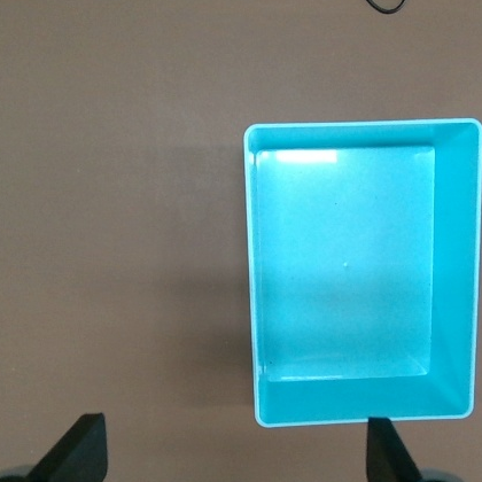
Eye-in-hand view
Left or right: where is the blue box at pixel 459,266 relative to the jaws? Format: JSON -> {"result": "right"}
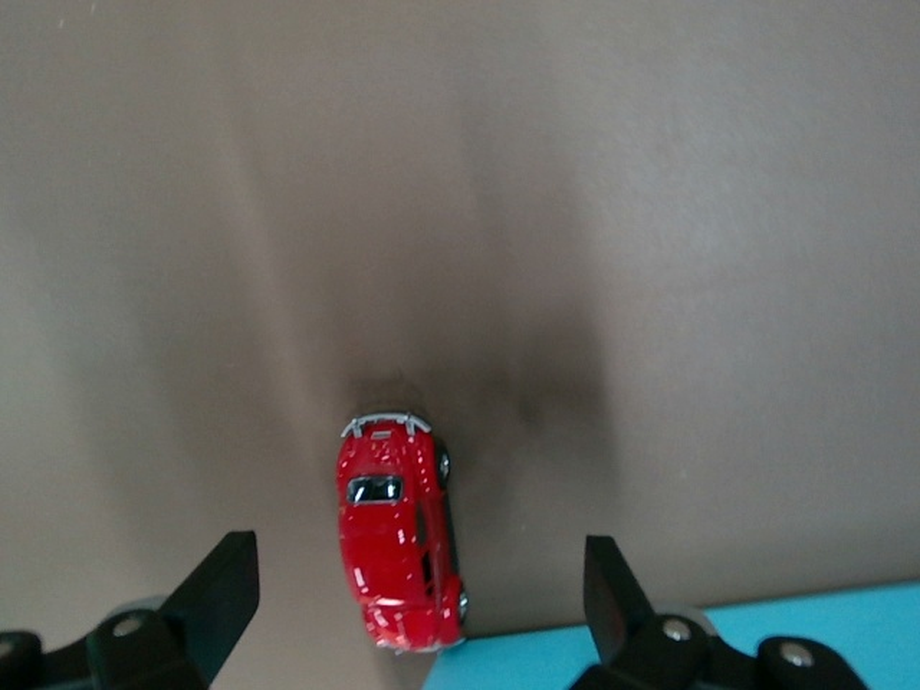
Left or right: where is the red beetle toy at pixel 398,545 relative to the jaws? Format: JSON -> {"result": "left"}
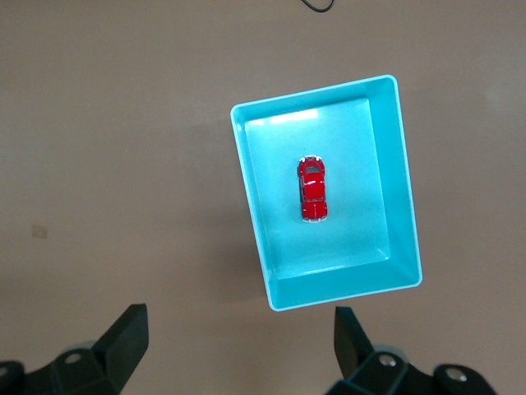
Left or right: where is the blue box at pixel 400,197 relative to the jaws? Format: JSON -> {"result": "right"}
